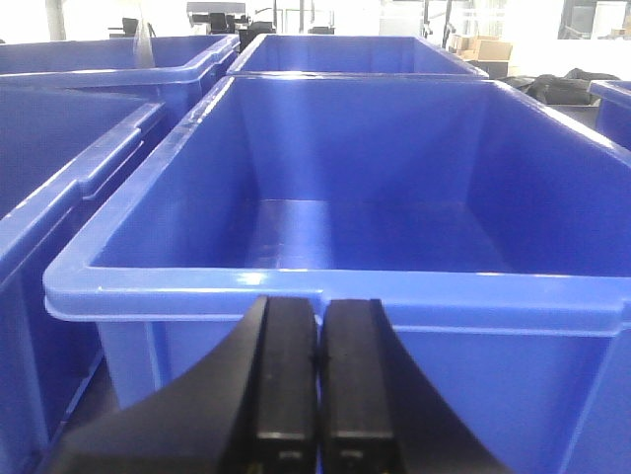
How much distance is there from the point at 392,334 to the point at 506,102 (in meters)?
0.52

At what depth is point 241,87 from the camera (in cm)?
60.4

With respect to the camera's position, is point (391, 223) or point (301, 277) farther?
point (391, 223)

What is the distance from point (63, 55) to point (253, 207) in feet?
1.46

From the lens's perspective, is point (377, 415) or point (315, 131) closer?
point (377, 415)

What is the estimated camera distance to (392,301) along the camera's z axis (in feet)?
0.64

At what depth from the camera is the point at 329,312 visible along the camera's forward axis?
0.362 feet

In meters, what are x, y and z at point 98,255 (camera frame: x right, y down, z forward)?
(-0.093, 0.018, 0.221)

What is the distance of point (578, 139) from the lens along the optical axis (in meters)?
0.41

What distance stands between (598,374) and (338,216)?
1.396 feet

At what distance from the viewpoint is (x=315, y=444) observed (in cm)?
7.7

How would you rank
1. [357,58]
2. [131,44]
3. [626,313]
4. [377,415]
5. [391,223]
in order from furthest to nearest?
[357,58], [131,44], [391,223], [626,313], [377,415]

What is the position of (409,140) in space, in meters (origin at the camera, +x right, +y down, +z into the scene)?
(0.138, -0.097, 0.634)

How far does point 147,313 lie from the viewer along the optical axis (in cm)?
20.1

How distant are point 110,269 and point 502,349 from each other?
0.17 metres

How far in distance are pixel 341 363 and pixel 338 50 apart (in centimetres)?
100.5

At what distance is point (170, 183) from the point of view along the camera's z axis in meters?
0.33

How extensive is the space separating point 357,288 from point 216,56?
0.49 metres

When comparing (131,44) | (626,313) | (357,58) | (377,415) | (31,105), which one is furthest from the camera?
(357,58)

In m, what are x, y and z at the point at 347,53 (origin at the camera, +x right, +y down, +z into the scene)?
(0.092, -0.339, 1.021)

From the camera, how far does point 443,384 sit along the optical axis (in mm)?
221

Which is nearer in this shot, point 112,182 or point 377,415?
point 377,415

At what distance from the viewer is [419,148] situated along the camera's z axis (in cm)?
63.8
